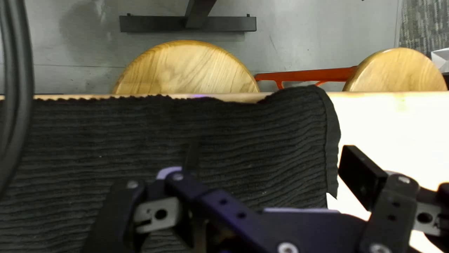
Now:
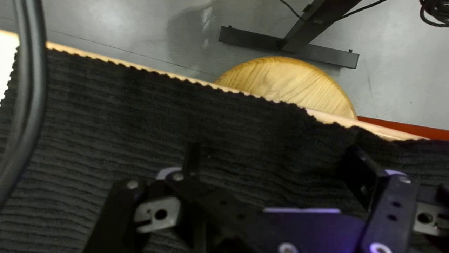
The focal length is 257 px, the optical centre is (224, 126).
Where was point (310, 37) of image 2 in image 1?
[207, 10]
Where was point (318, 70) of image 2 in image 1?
[211, 46]
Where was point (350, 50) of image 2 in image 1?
[248, 15]
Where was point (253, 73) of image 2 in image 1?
[153, 62]
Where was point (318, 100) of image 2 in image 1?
[218, 72]
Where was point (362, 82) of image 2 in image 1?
[266, 41]
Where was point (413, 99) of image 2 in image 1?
[310, 46]
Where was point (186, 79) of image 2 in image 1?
[63, 97]
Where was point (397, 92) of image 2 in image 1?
[296, 43]
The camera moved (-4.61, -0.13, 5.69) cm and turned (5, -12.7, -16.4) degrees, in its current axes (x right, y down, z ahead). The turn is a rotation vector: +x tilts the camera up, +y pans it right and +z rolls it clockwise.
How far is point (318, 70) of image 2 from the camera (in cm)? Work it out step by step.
Match in image 1: (211, 46)
Lens distortion: small
Corrected for the turn = (211, 46) rotated by (-5, 12.7, 16.4) degrees = (287, 76)
Parallax in x = 287 - 318 = -31 px
Pixels from centre = 287 - 224 = 63 px
Depth = (focal length * move right - pixels from centre * move ahead) / parallax = (257 * (-4.61) - 63 * 5.69) / (-31) = (-1184.77 - 358.47) / (-31) = -1543.24 / (-31) = 49.8 cm
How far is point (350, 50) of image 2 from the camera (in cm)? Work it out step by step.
Match in image 1: (248, 15)
Lens distortion: small
Corrected for the turn = (248, 15) rotated by (-5, 12.7, 16.4) degrees = (334, 54)
Parallax in x = 334 - 350 = -16 px
Pixels from centre = 334 - 224 = 110 px
Depth = (focal length * move right - pixels from centre * move ahead) / parallax = (257 * (-4.61) - 110 * 5.69) / (-16) = (-1184.77 - 625.9) / (-16) = -1810.67 / (-16) = 113.2 cm
